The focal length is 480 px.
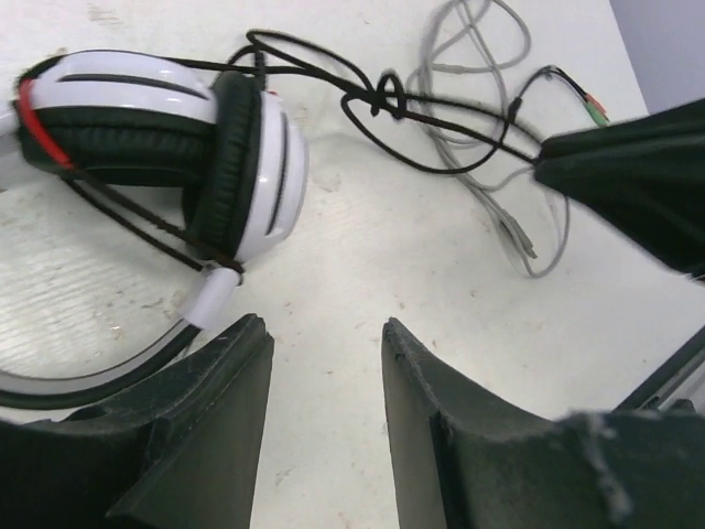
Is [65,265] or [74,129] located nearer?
[74,129]

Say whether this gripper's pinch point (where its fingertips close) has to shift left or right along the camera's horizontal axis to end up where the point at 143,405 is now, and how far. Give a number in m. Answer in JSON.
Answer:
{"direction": "left", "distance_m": 0.025}

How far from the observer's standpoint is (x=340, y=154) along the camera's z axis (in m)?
0.37

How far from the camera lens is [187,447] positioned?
72 millimetres

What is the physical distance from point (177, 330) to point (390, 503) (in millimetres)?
203

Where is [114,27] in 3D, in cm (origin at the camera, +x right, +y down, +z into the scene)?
(-15.1, -15.0, 29.6)

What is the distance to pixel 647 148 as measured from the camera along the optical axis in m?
0.19

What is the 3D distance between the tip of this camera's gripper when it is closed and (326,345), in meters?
0.19

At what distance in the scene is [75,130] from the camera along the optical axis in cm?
19.7

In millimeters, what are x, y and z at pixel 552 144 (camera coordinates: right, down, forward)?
(89, -53, 214)

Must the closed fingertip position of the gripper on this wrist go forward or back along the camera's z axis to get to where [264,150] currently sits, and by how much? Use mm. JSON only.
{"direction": "forward", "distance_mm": 78}

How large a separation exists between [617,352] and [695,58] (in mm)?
408

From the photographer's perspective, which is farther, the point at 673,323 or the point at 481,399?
the point at 673,323

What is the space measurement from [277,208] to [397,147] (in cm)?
18.9

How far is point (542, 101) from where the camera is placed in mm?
514

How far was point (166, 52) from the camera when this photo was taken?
0.31 meters

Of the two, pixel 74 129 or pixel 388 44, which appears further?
pixel 388 44

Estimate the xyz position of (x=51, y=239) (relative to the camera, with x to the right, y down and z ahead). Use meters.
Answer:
(-0.168, -0.014, 0.259)

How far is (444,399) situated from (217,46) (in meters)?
0.32

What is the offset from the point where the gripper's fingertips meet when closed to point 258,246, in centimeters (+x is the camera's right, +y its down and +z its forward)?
(-3.9, -2.8, 9.6)

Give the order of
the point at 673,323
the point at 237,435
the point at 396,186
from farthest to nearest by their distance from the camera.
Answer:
the point at 673,323
the point at 396,186
the point at 237,435

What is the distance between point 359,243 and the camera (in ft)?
1.20

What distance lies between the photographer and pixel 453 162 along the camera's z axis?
0.43 metres

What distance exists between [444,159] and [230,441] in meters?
0.36

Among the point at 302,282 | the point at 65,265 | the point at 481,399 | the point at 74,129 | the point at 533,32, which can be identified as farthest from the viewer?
the point at 533,32

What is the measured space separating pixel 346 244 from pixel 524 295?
0.20 meters

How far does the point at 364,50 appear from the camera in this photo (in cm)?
39.8
